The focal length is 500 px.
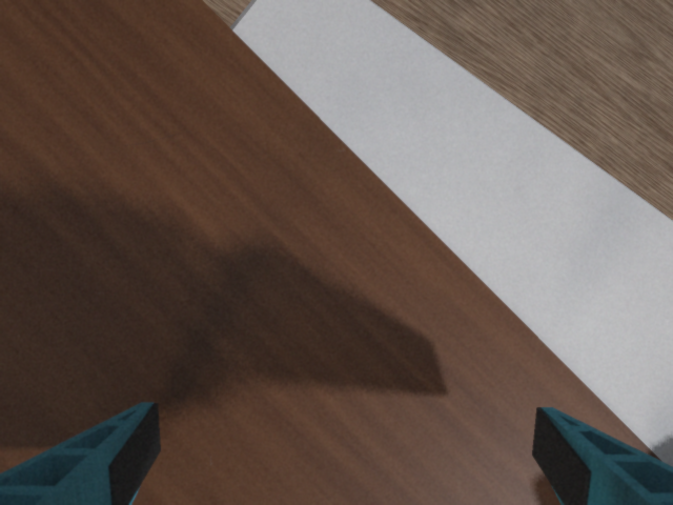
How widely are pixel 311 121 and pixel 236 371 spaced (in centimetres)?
8.1

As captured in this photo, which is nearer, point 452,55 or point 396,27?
point 396,27

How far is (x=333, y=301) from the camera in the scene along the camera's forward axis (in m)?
0.15

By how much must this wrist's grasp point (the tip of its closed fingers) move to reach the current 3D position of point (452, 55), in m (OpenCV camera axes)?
(0.219, -0.424, 0.812)

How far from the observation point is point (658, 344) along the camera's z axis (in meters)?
0.17

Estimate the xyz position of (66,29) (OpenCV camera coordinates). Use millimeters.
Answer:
(-81, -67, 149)

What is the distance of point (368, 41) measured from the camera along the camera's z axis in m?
0.17

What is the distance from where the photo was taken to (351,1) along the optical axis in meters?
0.17

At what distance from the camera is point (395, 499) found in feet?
0.49

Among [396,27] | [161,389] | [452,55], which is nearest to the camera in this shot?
[161,389]

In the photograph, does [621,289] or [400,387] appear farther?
[621,289]

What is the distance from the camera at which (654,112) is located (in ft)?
3.34

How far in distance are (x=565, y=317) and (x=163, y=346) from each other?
0.13 metres

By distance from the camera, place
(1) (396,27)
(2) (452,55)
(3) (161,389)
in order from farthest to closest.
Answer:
(2) (452,55)
(1) (396,27)
(3) (161,389)

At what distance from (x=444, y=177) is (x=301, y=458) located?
0.327 ft

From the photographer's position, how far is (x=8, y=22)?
0.480ft

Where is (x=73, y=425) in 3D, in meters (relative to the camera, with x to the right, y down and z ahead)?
(-0.071, 0.047, 0.134)

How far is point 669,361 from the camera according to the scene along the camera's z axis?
17.3 centimetres

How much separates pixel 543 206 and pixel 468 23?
919 millimetres

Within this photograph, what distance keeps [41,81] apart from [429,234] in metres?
0.13

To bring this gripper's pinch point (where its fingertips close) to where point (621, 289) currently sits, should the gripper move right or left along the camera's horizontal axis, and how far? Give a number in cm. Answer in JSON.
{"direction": "right", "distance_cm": 9.7}

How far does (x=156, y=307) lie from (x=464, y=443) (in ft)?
0.34

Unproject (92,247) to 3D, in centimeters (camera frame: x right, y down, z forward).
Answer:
(-7.0, -0.1, 14.2)

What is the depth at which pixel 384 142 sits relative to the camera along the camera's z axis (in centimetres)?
16.5

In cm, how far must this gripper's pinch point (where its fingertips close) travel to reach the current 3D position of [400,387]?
2.6
